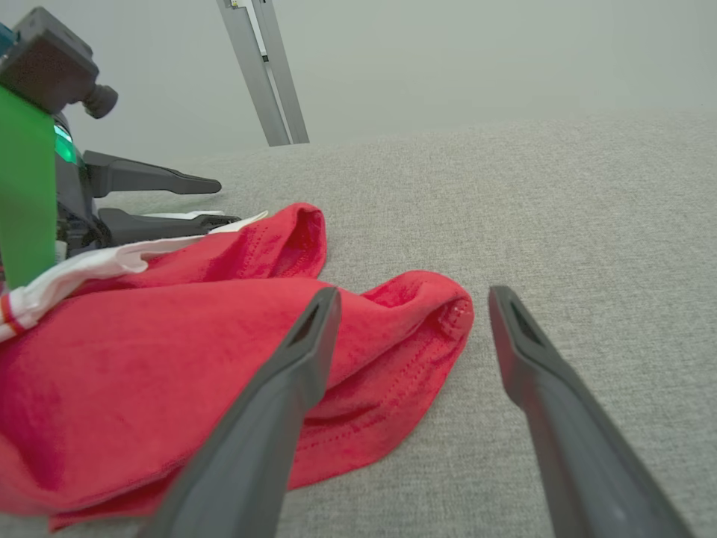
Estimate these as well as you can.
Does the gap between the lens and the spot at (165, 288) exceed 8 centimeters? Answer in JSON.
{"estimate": true}
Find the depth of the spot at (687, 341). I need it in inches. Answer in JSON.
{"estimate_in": 5.5}
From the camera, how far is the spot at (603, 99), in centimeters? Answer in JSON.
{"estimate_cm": 60.2}
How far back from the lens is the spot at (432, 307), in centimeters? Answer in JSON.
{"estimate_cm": 12.8}
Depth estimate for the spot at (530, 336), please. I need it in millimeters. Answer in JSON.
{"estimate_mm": 85}
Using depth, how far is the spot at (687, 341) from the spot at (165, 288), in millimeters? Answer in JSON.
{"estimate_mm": 222}
